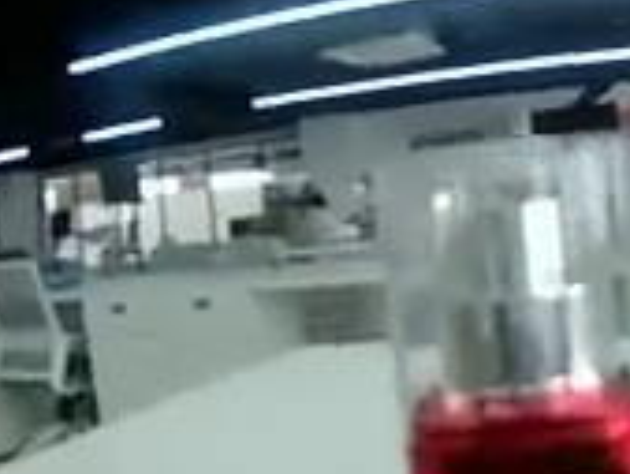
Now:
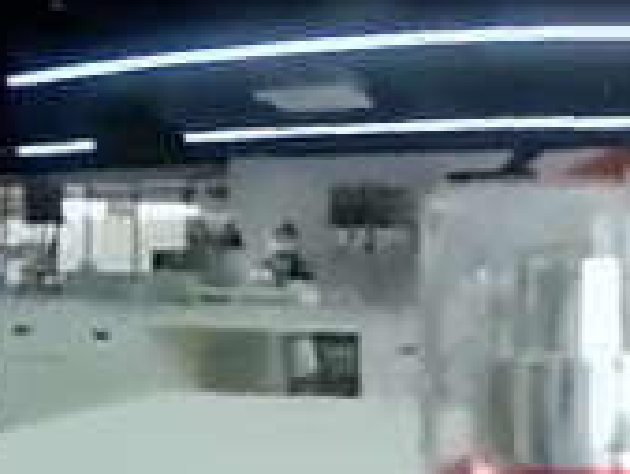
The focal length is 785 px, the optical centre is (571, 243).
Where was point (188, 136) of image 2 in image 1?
[257, 102]
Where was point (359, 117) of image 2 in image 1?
[431, 65]
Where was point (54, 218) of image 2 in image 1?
[130, 198]
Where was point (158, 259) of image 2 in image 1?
[237, 227]
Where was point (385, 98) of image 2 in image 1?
[455, 44]
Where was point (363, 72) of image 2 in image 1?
[428, 21]
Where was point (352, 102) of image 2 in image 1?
[422, 51]
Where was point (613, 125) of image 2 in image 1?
out of view
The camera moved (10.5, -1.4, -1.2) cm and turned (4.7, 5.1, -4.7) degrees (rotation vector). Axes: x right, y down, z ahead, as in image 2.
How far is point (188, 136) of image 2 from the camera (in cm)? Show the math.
Same point in image 1: (257, 102)
Lens distortion: too large to triangulate
Depth by eye ≈ 472.3 cm
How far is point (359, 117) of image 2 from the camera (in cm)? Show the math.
Same point in image 1: (431, 65)
Lens distortion: too large to triangulate
Depth by eye ≈ 477.5 cm
